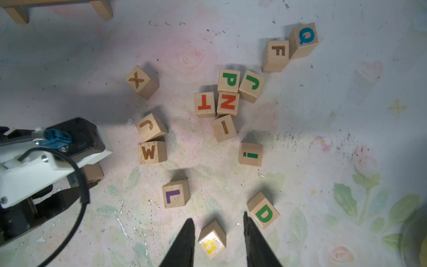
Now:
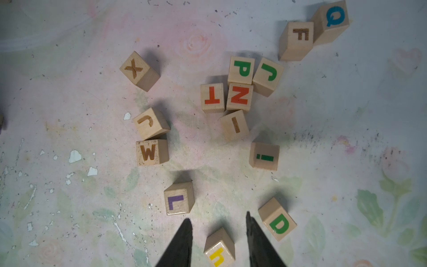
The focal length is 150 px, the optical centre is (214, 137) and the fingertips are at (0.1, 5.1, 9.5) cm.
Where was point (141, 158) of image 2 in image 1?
[143, 158]
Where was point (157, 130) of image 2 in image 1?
[156, 132]
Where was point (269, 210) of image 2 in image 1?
[255, 202]
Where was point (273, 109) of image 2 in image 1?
[258, 114]
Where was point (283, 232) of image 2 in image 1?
[267, 221]
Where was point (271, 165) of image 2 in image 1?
[256, 162]
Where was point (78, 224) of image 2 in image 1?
[83, 221]
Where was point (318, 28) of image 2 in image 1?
[293, 45]
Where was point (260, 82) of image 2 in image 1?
[245, 91]
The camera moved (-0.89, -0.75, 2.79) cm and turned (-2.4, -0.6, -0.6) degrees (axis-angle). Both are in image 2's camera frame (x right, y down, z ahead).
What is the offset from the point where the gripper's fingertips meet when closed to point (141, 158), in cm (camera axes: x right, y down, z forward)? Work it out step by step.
Match in image 1: (143, 158)
Lens distortion: small
Corrected for the turn = (143, 158) rotated by (2.4, 0.6, 0.6) degrees = (145, 151)
Parallax in y = 151 - 158 = -7 px, too small to triangulate
Depth ~ 19.2 cm
Right of the camera = (x - centre x) * depth / focal length = (141 - 214) * 19.2 / 150 = -9.3 cm
Down from the camera = (y - centre y) * depth / focal length = (158 - 137) * 19.2 / 150 = 2.7 cm
From the fingertips = (right, down, depth) - fingertips = (-9.3, 2.7, 19.2) - (0.1, 5.1, 9.5) = (-9.4, -2.4, 9.7) cm
Is that point where the fingertips would close? no
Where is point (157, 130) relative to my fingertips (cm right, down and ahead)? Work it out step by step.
Match in image 1: (156, 132)
Lens distortion: small
Corrected for the turn = (156, 132) rotated by (2.4, 0.6, 0.6) degrees = (158, 125)
Parallax in y = 125 - 130 = -5 px, too small to triangulate
Depth ~ 19.1 cm
Right of the camera = (x - centre x) * depth / focal length = (157 - 214) * 19.1 / 150 = -7.3 cm
Down from the camera = (y - centre y) * depth / focal length = (130 - 137) * 19.1 / 150 = -0.9 cm
From the fingertips = (right, down, depth) - fingertips = (-7.3, -0.9, 19.1) - (0.1, 5.1, 9.5) = (-7.4, -6.0, 9.6) cm
Is that point where the fingertips would close? no
